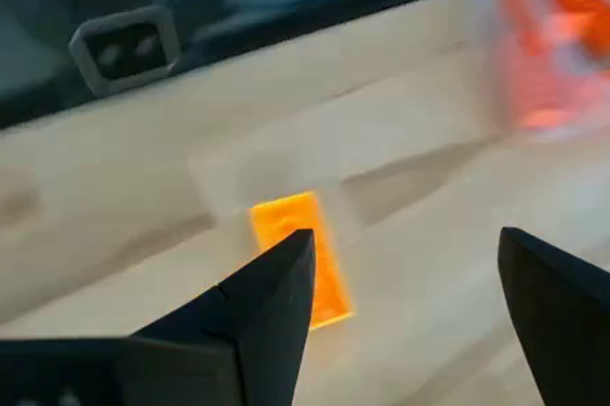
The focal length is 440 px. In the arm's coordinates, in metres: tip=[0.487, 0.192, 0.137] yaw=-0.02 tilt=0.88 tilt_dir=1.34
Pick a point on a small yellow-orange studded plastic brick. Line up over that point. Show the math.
Small yellow-orange studded plastic brick: at (287, 215)
Spot straight below the gripper: (324, 329)
Offset right in the picture ≈ -0.025 m
Offset up in the picture ≈ 0.057 m
Picture right, in the arm's axes = (cos(yaw), sin(yaw)) = (cos(-0.02), sin(-0.02)) = (1.000, -0.020)
Picture up, in the arm's axes = (-sin(yaw), cos(yaw)) = (0.020, 1.000)
Move = offset right × picture right + offset up × picture up = -0.025 × (1.000, -0.020) + 0.057 × (0.020, 1.000) = (-0.024, 0.058) m
Goal = tip + move = (0.487, 0.192) + (-0.024, 0.058) = (0.463, 0.250) m
Length of the move = √((-0.024)² + 0.058²) = 0.063 m
Lined up to begin with (within 0.02 m)? 0.063 ≥ 0.02, so no
